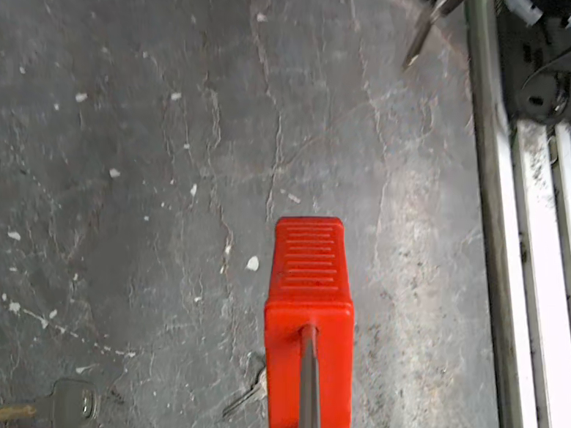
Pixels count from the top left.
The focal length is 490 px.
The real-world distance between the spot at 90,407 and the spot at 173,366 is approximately 1.8 inches.
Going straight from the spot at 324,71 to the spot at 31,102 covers 7.2 inches.
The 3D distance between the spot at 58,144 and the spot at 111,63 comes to 2.3 inches.
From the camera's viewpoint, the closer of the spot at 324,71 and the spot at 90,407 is the spot at 90,407.
